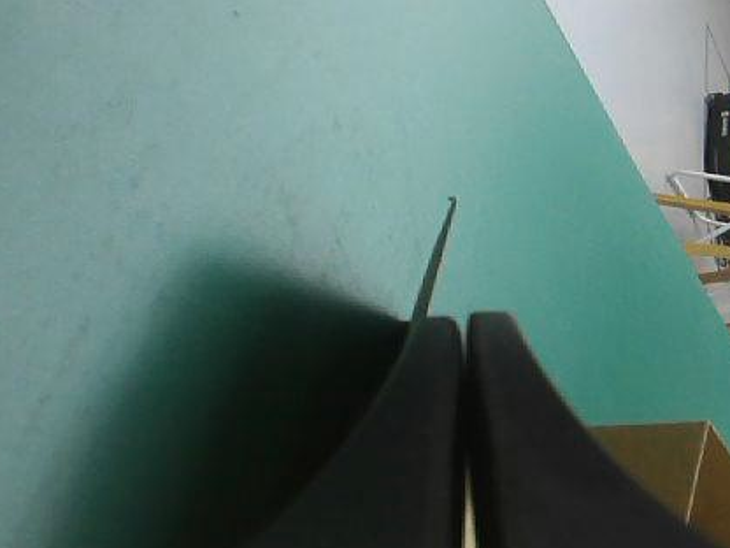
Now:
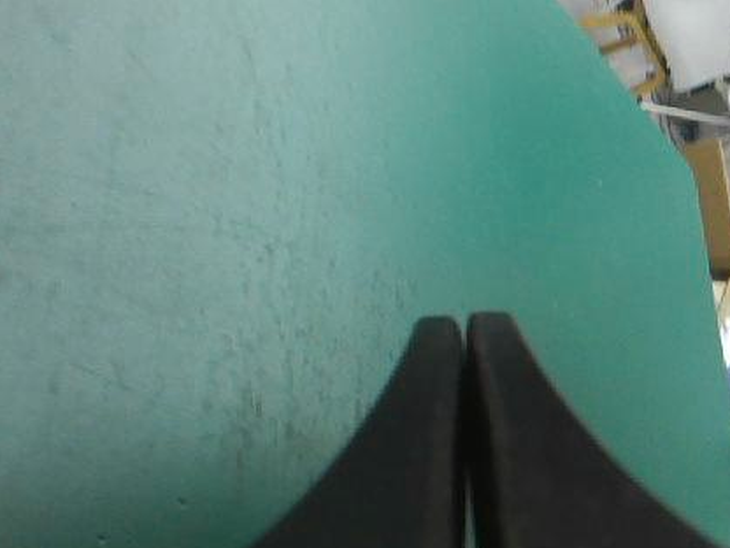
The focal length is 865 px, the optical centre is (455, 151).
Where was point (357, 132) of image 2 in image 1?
hidden
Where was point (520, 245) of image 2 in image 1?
hidden
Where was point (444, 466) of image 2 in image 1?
on the gripper
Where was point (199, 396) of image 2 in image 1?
out of view
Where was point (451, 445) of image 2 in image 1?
on the gripper
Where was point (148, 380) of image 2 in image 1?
hidden
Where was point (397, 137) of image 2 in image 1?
hidden
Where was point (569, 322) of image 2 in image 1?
out of view
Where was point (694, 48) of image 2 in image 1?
out of view
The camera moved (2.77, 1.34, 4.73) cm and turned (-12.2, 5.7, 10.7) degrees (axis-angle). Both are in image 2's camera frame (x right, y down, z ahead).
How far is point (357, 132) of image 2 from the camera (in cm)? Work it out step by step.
Match in image 1: hidden, so can't triangulate
Estimated depth ≈ 41.1 cm
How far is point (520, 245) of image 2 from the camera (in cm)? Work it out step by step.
Match in image 1: hidden, so can't triangulate
Estimated depth ≈ 55.0 cm
